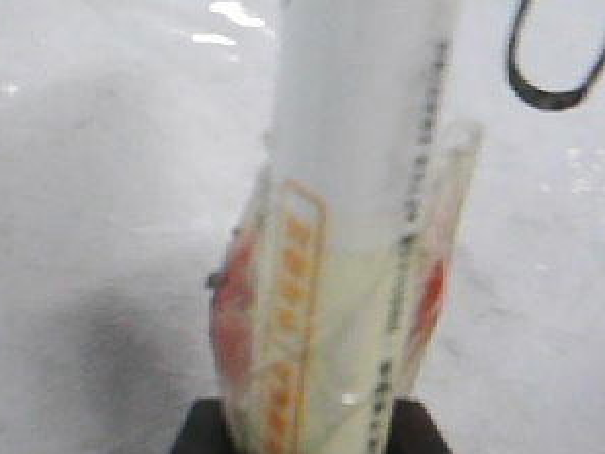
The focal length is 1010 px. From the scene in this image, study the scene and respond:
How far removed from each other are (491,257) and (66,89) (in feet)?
0.294

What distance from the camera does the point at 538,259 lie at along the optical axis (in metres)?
0.195

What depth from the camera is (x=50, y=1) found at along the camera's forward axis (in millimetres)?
126

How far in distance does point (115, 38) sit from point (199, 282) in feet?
0.122

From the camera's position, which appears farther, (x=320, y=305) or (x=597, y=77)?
(x=597, y=77)

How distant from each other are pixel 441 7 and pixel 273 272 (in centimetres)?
2.8

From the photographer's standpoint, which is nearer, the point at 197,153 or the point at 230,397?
the point at 230,397

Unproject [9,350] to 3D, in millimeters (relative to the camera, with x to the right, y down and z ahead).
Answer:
(-37, 16, 130)

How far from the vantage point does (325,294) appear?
8.6 cm

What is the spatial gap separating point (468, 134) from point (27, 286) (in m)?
0.082

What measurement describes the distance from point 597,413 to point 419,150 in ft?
0.504

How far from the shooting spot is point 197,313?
147mm

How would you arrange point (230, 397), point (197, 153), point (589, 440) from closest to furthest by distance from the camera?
point (230, 397)
point (197, 153)
point (589, 440)

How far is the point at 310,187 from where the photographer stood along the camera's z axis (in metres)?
0.081

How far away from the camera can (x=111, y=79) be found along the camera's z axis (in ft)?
0.437

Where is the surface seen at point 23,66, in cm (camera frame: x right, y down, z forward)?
(-3.5, -2.0, 12.6)

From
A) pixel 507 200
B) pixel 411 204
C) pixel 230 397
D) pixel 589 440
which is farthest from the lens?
pixel 589 440

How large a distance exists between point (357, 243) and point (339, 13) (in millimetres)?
20

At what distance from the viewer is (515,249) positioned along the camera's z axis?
19.1cm

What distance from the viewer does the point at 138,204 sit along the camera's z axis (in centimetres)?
13.8

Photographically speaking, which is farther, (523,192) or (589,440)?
(589,440)

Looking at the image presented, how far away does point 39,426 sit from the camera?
0.135 meters

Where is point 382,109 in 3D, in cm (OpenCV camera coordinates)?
(0.6, -0.9, 7.7)
